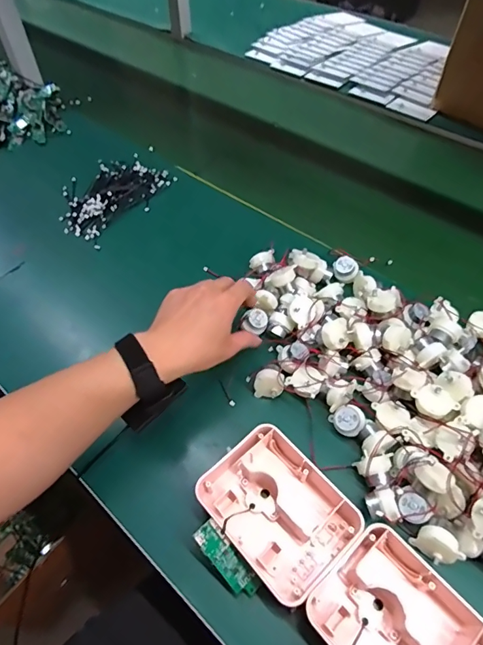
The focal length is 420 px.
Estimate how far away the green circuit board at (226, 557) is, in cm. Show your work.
Endpoints: (200, 526), (253, 594)
Actual size ~ 7.5 cm
Apparent size = sqrt((253 - 200)**2 + (594 - 526)**2) = 86 px
Depth = focal length * actual size / apparent size = 420 * 7.5 / 86 = 36.6 cm
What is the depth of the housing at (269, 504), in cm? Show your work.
Endpoints: (219, 459), (328, 569)
Actual size ~ 14.3 cm
Apparent size = sqrt((328 - 219)**2 + (569 - 459)**2) = 155 px
Depth = focal length * actual size / apparent size = 420 * 14.3 / 155 = 38.7 cm
